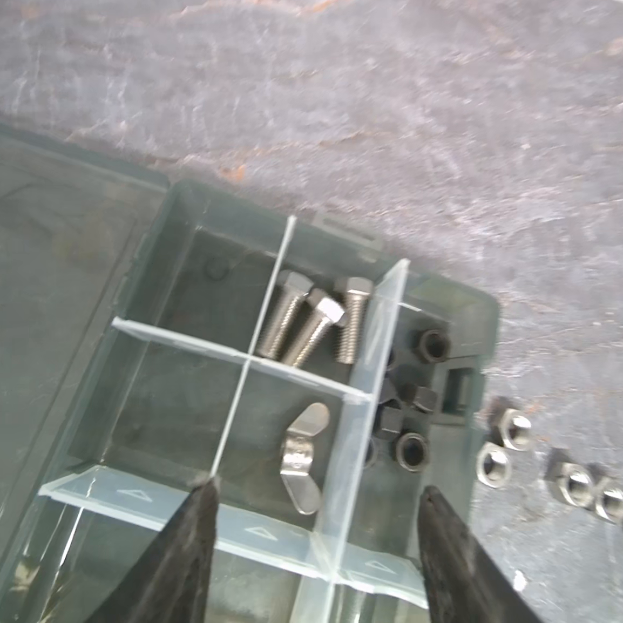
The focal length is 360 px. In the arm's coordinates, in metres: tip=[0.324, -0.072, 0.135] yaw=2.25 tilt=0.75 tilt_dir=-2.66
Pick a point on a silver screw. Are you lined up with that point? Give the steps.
Silver screw: at (329, 311)
Where the gripper would land if it went straight down: (274, 447)
Offset right in the image: about 0.027 m
Offset up in the image: about 0.070 m
Image right, in the arm's axes = (cos(yaw), sin(yaw)) = (cos(2.25), sin(2.25)) = (-0.628, 0.778)
Image up, in the arm's axes = (-sin(yaw), cos(yaw)) = (-0.778, -0.628)
Move = offset right * image right + offset up * image up = 0.027 * (-0.628, 0.778) + 0.070 * (-0.778, -0.628) = (-0.071, -0.023) m
Goal = tip + move = (0.324, -0.072) + (-0.071, -0.023) = (0.253, -0.095) m
Distance to move = sqrt((-0.071)^2 + (-0.023)^2) = 0.075 m
Lined up (within 0.02 m)? 0.075 >= 0.02, so no
